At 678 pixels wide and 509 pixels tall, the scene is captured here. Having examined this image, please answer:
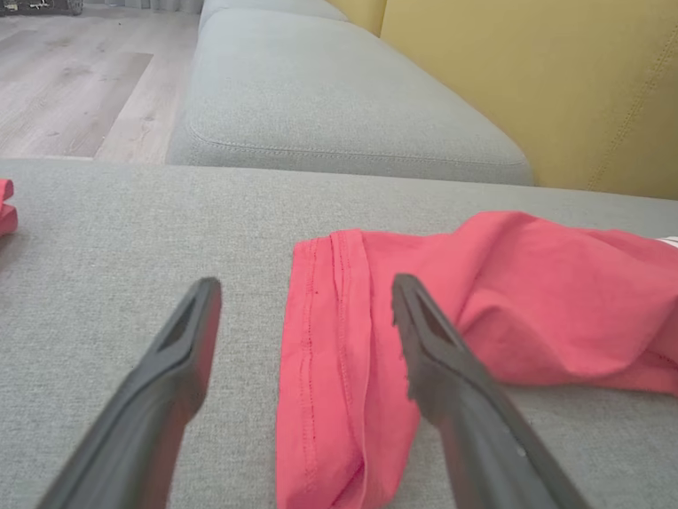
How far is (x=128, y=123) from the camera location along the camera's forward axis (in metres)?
1.376

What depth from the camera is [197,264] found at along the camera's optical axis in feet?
0.923

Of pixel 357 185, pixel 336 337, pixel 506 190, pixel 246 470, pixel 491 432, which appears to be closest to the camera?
pixel 491 432

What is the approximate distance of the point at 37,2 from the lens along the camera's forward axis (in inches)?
96.28

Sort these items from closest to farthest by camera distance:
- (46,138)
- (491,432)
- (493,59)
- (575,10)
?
(491,432) < (575,10) < (493,59) < (46,138)

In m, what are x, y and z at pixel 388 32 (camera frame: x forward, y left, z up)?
(1.457, -0.164, 0.745)

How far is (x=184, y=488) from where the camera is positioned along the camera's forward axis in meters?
0.173

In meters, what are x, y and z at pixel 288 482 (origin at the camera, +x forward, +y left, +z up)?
(0.164, 0.019, -0.087)

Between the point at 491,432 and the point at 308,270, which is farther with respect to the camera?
the point at 308,270

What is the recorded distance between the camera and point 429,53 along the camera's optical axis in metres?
1.152

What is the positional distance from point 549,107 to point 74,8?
3.092 meters

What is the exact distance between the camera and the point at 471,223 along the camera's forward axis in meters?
0.302

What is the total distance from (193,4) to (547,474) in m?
3.906

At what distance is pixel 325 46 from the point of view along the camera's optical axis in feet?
3.275

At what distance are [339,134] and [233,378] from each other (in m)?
0.466

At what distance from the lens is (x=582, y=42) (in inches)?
26.57

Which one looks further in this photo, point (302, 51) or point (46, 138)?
point (46, 138)

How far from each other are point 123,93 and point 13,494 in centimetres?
175.6

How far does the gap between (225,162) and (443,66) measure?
0.738m

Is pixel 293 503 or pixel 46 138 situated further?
pixel 46 138

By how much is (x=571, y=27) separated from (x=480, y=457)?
2.679 ft

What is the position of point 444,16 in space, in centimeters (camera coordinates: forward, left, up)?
(109.2, -26.2, 59.5)

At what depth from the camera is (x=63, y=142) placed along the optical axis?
47.19 inches
